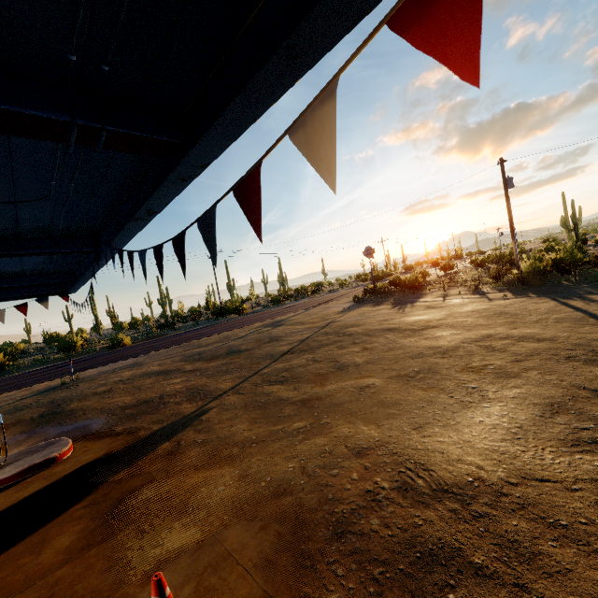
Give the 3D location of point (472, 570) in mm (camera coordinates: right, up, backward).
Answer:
(1619, -2535, -2793)

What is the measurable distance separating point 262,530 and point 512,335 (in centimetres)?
928

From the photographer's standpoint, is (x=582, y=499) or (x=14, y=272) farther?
(x=14, y=272)

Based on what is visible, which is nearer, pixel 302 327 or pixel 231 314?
pixel 302 327

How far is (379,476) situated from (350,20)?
192 inches

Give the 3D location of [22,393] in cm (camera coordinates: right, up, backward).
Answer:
(-1251, -430, -1355)

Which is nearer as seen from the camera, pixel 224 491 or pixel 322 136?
pixel 322 136

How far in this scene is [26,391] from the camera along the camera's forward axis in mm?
13828

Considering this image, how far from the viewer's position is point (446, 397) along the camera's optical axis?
634cm

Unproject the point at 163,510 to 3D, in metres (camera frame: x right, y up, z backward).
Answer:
(-2.04, -3.20, -4.52)

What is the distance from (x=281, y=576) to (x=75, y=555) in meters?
2.89

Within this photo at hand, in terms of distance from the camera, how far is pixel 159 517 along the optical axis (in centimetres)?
436

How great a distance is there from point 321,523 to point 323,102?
436 centimetres

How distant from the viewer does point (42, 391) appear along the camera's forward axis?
1323 cm

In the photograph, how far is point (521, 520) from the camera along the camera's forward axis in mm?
3189

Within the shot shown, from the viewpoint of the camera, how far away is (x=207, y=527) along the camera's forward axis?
13.0ft

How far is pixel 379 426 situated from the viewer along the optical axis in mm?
5719

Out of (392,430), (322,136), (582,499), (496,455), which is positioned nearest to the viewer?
(322,136)

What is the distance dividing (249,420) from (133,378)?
823 centimetres

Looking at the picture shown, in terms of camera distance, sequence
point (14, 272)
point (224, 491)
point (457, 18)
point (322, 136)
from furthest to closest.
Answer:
point (14, 272) → point (224, 491) → point (322, 136) → point (457, 18)

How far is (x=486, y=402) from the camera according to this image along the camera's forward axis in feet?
19.2

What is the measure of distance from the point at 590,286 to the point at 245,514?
1928 cm

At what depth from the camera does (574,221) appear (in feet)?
133
